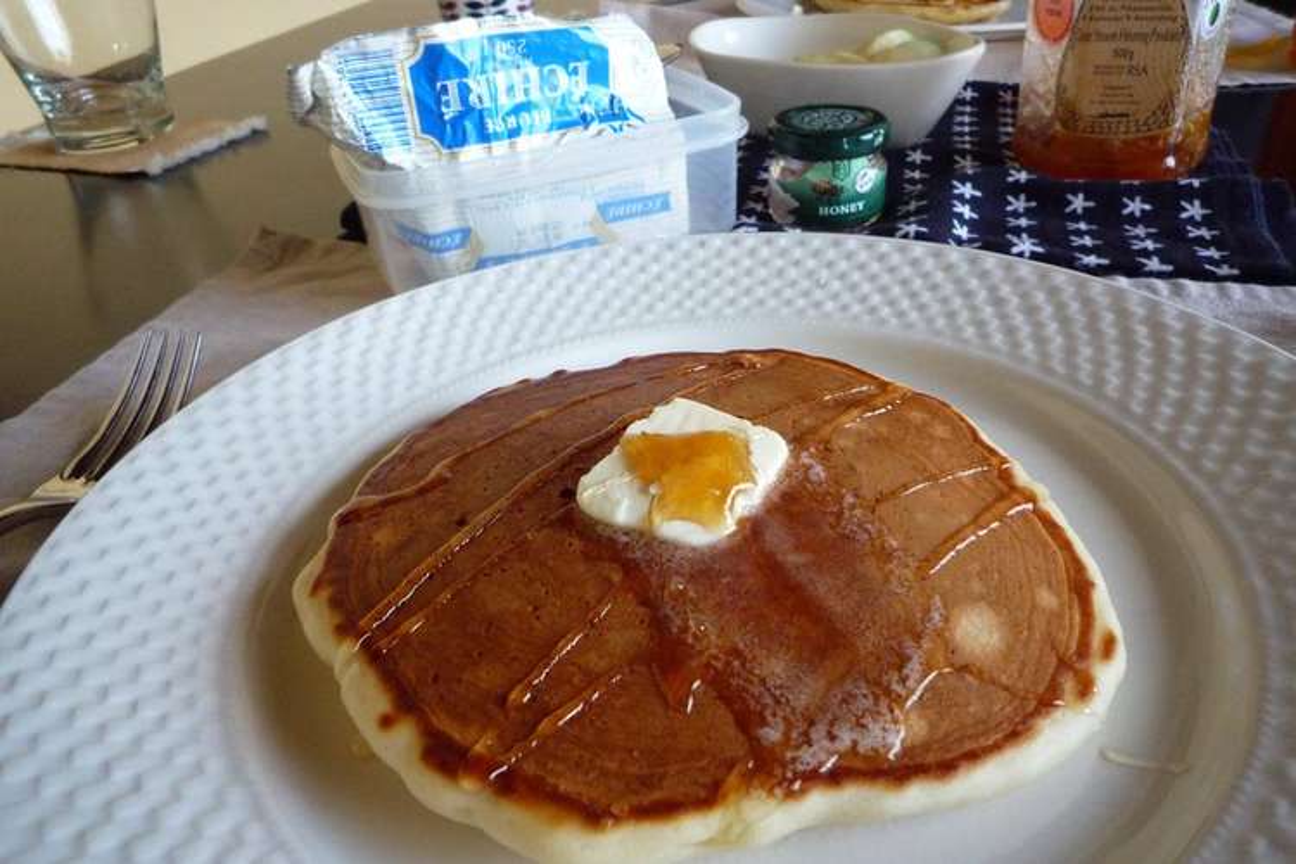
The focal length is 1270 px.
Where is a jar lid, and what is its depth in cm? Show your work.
Location: (828, 132)
Edges: (769, 133), (889, 130)
Size in pixels = sqrt((889 - 769)**2 + (133 - 130)**2) = 120 px
Actual size ~ 4.7 cm
Depth = focal length * actual size / size in pixels = 1270 * 4.7 / 120 = 49.7 cm
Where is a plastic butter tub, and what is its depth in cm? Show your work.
Location: (557, 194)
Edges: (367, 232), (736, 152)
Size in pixels = sqrt((736 - 367)**2 + (232 - 152)**2) = 378 px
Actual size ~ 14.0 cm
Depth = focal length * actual size / size in pixels = 1270 * 14.0 / 378 = 47.0 cm
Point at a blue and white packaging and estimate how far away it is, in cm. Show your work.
Location: (479, 88)
Edges: (289, 102), (662, 75)
Size in pixels = sqrt((662 - 289)**2 + (102 - 75)**2) = 374 px
Actual size ~ 13.3 cm
Depth = focal length * actual size / size in pixels = 1270 * 13.3 / 374 = 45.2 cm
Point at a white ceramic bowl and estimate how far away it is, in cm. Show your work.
Location: (851, 85)
Edges: (695, 50), (965, 78)
Size in pixels = sqrt((965 - 695)**2 + (78 - 50)**2) = 271 px
Actual size ~ 12.0 cm
Depth = focal length * actual size / size in pixels = 1270 * 12.0 / 271 = 56.2 cm
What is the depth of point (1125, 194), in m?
0.50
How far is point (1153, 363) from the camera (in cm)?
38.9
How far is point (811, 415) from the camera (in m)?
0.38
